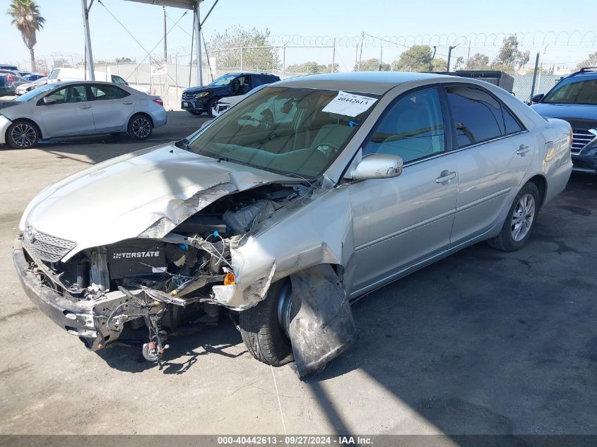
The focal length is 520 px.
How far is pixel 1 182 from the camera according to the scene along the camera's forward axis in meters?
7.97

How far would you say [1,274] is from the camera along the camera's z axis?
4.65m

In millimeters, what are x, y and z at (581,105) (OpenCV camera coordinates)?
(4690, -1958, 8633)

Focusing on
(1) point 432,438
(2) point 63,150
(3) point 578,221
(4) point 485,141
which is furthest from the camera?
(2) point 63,150

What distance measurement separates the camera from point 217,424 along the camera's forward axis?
286 centimetres

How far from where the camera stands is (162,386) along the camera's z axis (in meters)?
3.19

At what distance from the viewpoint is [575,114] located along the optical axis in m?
8.12

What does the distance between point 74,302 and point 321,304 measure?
1.41 m

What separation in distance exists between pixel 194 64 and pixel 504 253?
29.4 meters

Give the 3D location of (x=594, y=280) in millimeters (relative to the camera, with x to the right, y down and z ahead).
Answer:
(2716, 525, 4773)

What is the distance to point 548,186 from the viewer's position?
17.7 ft

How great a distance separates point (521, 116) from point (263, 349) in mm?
3474

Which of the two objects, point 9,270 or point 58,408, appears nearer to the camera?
point 58,408

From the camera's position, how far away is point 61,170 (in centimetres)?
892

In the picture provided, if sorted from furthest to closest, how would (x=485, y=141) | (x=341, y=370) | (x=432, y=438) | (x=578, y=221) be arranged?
(x=578, y=221), (x=485, y=141), (x=341, y=370), (x=432, y=438)

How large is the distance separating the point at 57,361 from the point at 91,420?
0.71 meters

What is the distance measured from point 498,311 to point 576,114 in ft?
17.8

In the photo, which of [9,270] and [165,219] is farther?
[9,270]

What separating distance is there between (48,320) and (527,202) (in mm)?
4507

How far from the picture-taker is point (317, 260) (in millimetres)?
3133

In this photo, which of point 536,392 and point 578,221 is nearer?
point 536,392

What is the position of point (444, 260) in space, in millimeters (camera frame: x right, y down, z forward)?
(1440, 369, 5121)

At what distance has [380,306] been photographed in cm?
418
